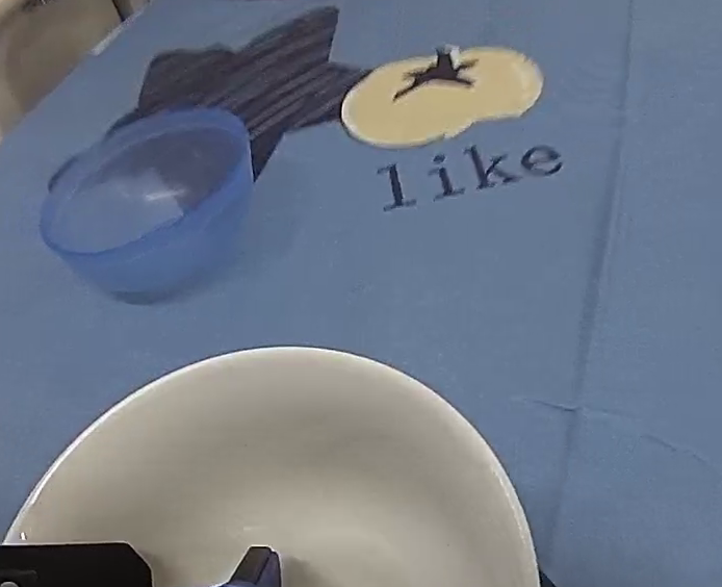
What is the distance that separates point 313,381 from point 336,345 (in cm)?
15.6

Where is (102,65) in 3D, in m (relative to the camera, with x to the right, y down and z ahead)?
(-0.196, -0.176, 0.552)

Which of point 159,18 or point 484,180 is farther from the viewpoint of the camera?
point 159,18

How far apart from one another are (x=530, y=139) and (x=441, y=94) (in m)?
0.067

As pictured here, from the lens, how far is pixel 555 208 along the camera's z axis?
0.315 metres

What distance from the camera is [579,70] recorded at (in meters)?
0.390

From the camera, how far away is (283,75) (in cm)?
45.5

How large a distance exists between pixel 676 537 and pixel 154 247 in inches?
8.48

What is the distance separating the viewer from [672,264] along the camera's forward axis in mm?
278

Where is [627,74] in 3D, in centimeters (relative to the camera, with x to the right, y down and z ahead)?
(13.7, -11.6, 37.7)

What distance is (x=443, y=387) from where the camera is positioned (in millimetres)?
263

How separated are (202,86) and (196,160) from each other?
0.129 meters

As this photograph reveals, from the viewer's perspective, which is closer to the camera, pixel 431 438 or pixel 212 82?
pixel 431 438

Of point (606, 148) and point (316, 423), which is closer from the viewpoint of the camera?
point (316, 423)

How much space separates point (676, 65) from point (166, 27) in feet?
1.250

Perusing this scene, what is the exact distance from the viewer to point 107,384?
30.5 centimetres

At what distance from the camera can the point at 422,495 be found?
0.424 ft

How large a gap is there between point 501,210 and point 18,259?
25.3 centimetres

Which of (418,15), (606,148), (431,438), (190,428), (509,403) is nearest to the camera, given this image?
(431,438)

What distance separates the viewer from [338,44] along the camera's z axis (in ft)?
1.546

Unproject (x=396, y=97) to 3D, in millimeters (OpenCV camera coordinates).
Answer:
(19, -105, 407)

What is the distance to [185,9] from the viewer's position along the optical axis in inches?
23.19

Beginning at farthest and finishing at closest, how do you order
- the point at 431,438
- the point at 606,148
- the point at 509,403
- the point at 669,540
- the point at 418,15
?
the point at 418,15 > the point at 606,148 > the point at 509,403 > the point at 669,540 > the point at 431,438
